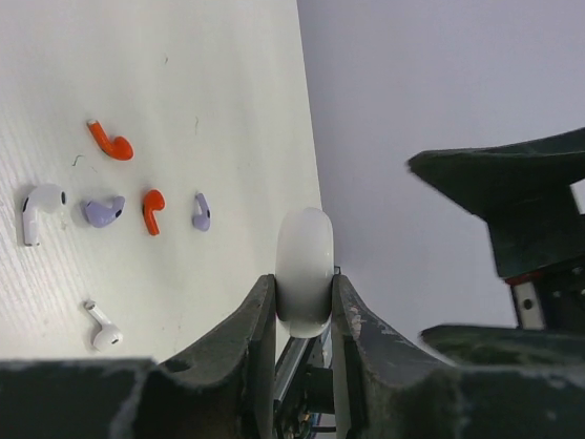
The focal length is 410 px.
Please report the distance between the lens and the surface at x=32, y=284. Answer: 21.0 cm
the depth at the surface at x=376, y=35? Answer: 68.6 cm
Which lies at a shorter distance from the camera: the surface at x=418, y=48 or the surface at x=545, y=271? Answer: the surface at x=545, y=271
